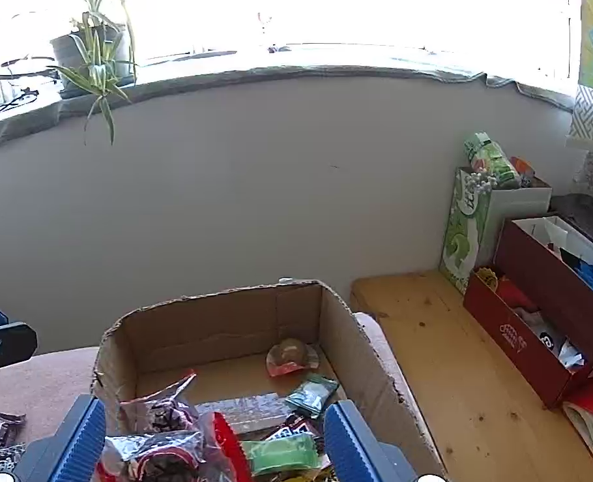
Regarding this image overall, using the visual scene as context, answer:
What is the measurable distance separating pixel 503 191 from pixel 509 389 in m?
0.35

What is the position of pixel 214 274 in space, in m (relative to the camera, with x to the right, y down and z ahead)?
(-0.157, 0.064, 0.765)

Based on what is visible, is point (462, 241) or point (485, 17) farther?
point (485, 17)

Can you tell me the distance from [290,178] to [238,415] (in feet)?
1.68

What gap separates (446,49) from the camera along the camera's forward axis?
1.43 metres

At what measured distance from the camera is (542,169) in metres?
0.83

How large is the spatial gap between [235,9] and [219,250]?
0.93 metres

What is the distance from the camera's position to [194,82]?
0.60 meters

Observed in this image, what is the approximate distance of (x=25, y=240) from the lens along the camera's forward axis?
2.060 feet

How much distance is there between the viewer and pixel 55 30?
1.07 m

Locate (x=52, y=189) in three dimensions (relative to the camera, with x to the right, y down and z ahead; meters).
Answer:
(-0.416, -0.104, 0.606)

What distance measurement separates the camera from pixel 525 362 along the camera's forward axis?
0.60 metres

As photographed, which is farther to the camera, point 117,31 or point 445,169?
point 445,169

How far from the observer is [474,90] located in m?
0.71

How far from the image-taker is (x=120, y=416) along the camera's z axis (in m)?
0.23

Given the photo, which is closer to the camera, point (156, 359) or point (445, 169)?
point (156, 359)

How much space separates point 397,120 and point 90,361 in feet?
2.10

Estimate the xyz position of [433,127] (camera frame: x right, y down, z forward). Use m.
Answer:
(0.270, -0.222, 0.731)

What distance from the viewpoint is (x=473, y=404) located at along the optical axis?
1.851 feet

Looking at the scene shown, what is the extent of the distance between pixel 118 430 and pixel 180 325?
9.3 cm

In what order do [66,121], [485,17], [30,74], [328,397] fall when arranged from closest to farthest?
1. [328,397]
2. [66,121]
3. [30,74]
4. [485,17]

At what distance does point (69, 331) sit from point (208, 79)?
583mm

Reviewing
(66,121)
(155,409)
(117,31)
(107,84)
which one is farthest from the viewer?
(66,121)
